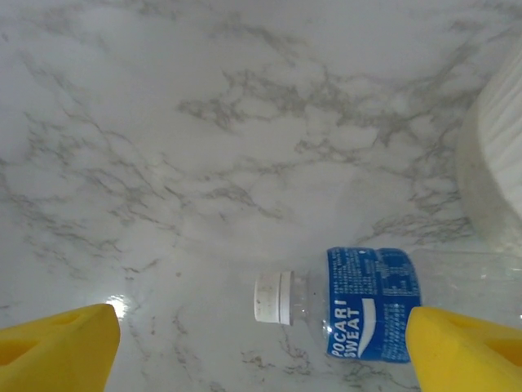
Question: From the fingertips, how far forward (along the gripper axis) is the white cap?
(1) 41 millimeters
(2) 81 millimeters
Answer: (2)

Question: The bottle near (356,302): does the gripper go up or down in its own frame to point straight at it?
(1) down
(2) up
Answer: (1)

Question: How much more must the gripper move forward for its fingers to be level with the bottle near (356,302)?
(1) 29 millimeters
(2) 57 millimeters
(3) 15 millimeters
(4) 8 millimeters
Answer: (2)

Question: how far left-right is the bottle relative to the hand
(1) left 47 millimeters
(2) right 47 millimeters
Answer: (2)

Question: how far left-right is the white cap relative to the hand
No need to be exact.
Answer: Right 6 millimeters

